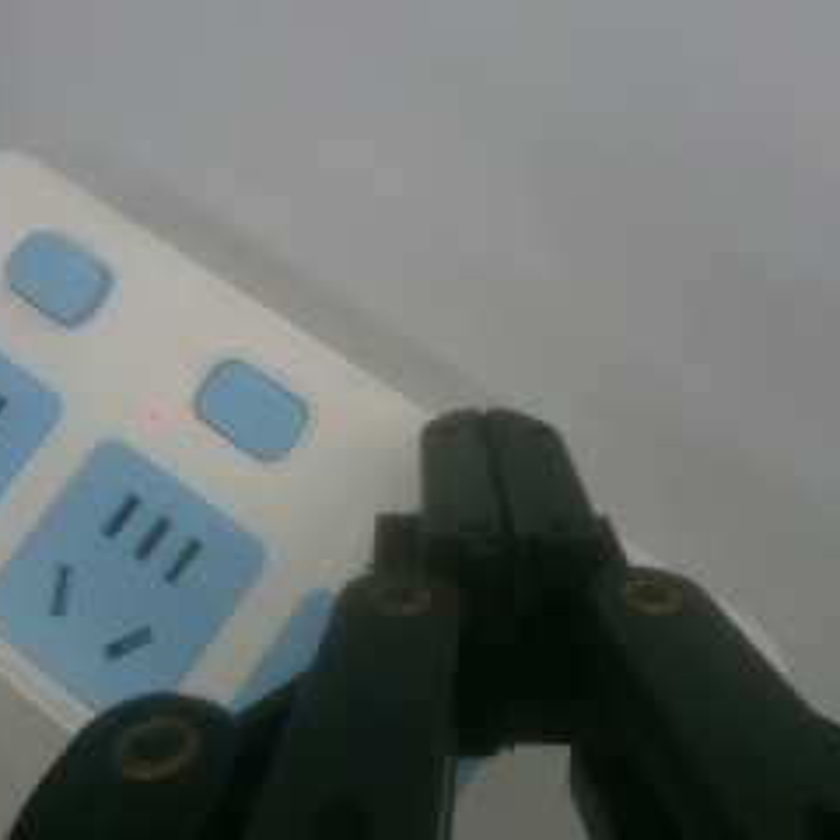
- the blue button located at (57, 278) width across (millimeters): 12
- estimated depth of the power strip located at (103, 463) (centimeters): 12.2
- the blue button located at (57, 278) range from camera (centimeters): 12.9
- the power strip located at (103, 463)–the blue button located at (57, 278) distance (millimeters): 34
